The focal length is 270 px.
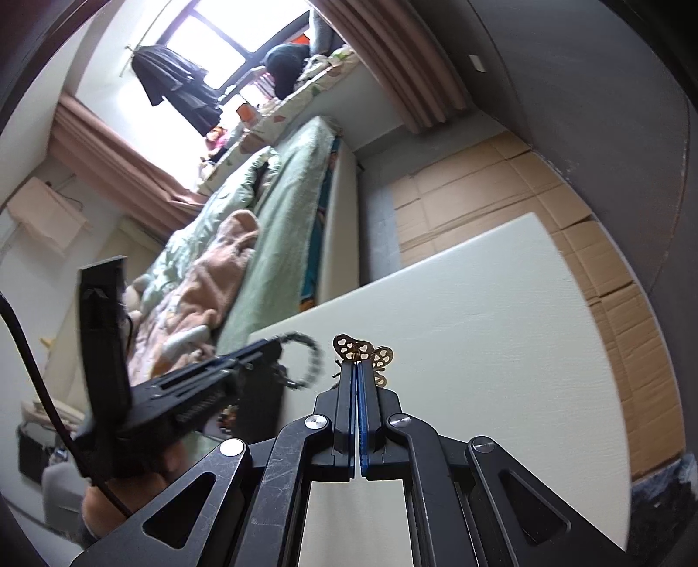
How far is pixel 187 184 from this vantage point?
5.683 feet

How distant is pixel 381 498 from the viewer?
6.98 inches

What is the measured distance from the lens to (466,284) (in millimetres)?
233

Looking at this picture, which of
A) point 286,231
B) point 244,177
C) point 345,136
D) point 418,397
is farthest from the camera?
point 345,136

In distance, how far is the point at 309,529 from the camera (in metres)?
0.189

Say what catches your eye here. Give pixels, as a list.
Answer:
- gold butterfly hairpin (364, 350)

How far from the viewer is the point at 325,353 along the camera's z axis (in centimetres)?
30.4

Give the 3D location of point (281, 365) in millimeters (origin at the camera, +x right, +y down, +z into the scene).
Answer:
(-91, 83, 326)

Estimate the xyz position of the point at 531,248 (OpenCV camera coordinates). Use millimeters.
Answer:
(161, -47, 202)

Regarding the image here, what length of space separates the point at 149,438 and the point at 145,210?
2.417m

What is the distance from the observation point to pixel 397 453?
0.227 ft

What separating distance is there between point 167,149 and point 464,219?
2.324 meters

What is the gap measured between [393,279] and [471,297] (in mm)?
96

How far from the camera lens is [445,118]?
118.8cm

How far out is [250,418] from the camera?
263 mm

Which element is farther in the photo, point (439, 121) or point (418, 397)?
point (439, 121)

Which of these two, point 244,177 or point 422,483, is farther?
point 244,177

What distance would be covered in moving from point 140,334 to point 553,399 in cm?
163.5
